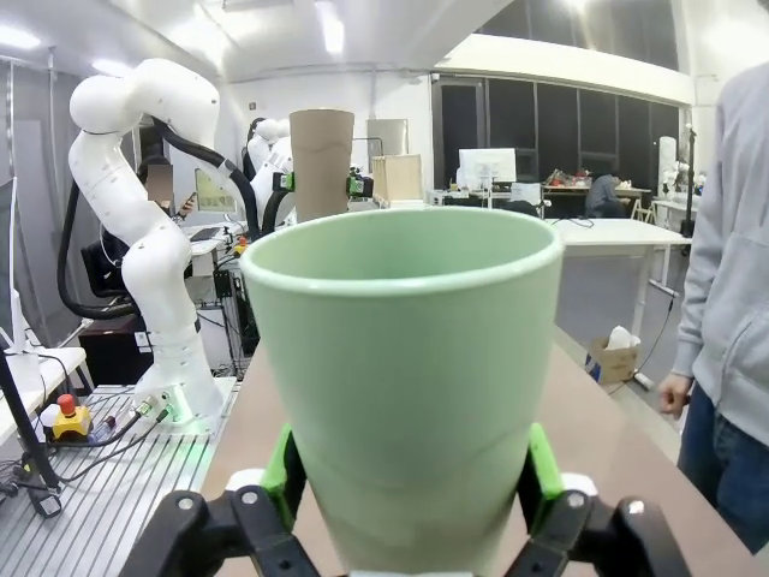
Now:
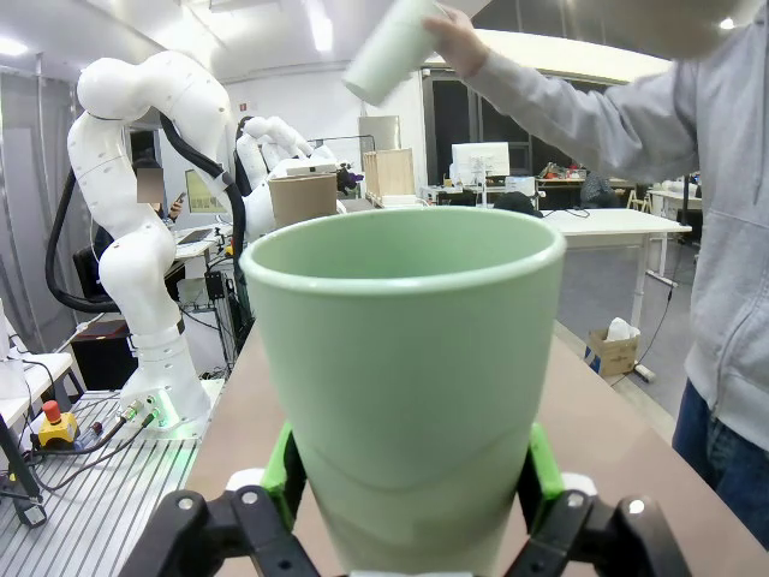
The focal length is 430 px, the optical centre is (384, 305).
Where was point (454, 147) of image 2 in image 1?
[462, 152]
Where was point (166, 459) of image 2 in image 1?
[179, 454]
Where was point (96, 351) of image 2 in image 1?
[104, 345]
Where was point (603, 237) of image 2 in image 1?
[607, 247]
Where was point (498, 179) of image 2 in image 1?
[504, 185]
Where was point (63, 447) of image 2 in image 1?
[76, 440]
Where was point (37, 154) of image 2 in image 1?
[47, 147]
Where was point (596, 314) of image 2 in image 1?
[598, 322]
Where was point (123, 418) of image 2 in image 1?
[138, 413]
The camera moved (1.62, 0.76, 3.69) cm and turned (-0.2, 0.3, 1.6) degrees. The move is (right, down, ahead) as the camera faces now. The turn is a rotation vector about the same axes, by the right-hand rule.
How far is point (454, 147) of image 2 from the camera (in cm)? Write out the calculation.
Same point in image 1: (462, 152)
Lens distortion: too large to triangulate
Depth ≈ 513.0 cm
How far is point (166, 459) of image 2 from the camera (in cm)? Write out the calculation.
Same point in image 1: (179, 454)
Lens distortion: too large to triangulate
Depth ≈ 70.3 cm
